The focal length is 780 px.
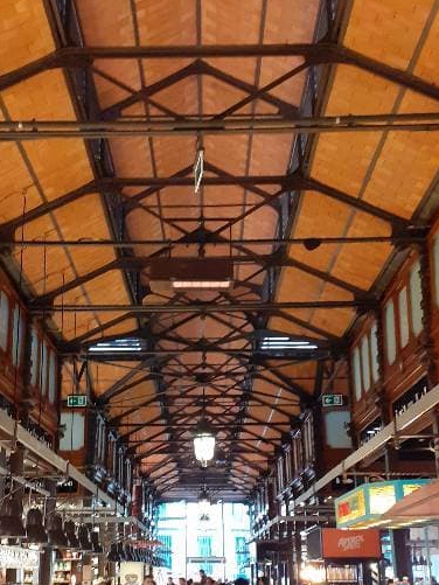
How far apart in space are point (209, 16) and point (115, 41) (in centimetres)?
112

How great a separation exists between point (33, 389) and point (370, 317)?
5.76 metres

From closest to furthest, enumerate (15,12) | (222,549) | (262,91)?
(15,12) < (262,91) < (222,549)

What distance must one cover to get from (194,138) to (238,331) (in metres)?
6.50

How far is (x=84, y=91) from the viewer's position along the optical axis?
9.05 m

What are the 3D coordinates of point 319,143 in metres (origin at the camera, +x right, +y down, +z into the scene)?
(1.22, -1.82, 9.89)

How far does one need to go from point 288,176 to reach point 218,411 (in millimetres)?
15400

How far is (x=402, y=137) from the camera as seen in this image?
9.28m

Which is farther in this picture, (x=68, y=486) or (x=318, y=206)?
(x=68, y=486)

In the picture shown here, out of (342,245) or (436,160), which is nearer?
(436,160)

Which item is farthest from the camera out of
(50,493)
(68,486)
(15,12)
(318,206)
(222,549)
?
(222,549)

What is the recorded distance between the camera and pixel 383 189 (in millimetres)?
10198

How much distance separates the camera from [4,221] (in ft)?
33.6

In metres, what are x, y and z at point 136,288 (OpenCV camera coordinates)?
(-1.63, -0.06, 15.29)

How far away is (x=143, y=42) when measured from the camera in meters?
9.38

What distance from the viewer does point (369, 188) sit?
10.3 m

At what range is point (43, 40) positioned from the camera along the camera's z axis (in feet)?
26.0

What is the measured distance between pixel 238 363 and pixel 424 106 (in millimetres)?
12395

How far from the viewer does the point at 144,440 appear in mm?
23901

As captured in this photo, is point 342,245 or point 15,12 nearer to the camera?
point 15,12

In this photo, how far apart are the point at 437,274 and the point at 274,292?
15.7 feet

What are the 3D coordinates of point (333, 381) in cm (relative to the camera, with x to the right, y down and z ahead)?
(242, 189, 1662)

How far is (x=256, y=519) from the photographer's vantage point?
37.1 metres
